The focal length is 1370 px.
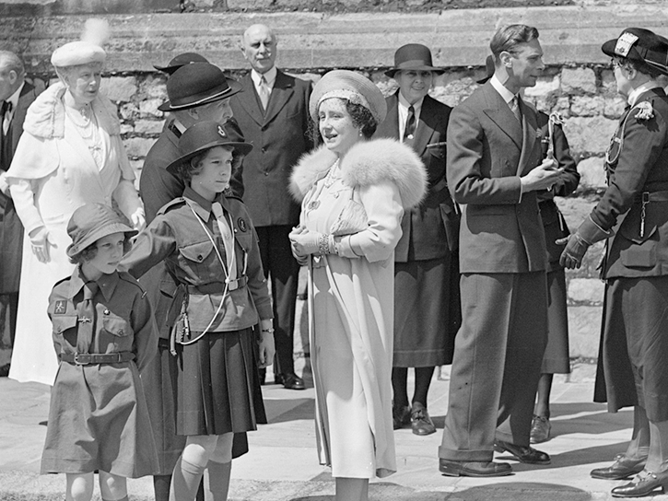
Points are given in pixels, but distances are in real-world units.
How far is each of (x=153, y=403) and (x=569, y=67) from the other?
4.20 metres

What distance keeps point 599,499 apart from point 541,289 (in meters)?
1.03

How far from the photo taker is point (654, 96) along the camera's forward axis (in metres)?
5.63

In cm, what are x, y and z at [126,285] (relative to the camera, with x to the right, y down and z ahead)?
(-73, 12, 481)

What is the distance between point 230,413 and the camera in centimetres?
481

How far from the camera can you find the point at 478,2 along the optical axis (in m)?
8.76

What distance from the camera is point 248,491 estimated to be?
5.52 m

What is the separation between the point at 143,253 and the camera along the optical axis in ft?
15.5

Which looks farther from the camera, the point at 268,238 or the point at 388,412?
the point at 268,238

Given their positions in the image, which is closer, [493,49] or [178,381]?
[178,381]

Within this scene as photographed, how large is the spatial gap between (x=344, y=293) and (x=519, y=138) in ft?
4.35

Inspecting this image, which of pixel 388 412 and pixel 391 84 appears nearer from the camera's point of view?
pixel 388 412

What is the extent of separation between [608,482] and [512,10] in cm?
383

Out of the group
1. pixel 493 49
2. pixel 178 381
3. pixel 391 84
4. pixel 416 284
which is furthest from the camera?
pixel 391 84

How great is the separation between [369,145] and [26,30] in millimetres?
5009

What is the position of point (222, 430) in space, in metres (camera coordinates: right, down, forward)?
(-0.39, 0.63, 4.79)

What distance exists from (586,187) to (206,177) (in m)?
4.08

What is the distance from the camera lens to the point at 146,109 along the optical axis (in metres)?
9.09

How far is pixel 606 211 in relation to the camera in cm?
555

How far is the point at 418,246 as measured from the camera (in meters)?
7.11

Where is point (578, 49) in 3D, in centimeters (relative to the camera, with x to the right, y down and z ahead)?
(150, -124, 842)

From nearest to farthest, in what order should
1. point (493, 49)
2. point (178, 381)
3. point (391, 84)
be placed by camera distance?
point (178, 381), point (493, 49), point (391, 84)

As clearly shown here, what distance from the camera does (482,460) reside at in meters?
5.84
